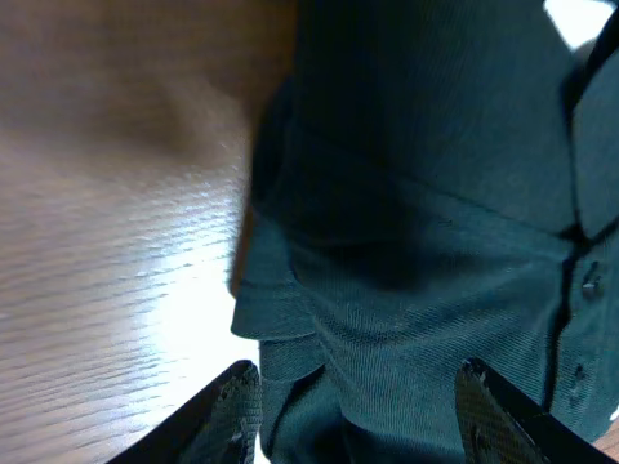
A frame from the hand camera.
The gripper needs to line up with the navy garment near (x=472, y=233); what side-to-side move does that take, in centimetres?
Answer:
It's 3.6 centimetres to the right.
If we only count the gripper's forward direction, how far is the navy garment near (x=472, y=233) from the fingertips, in centimetres?
Answer:
Around 4.6 centimetres to go.
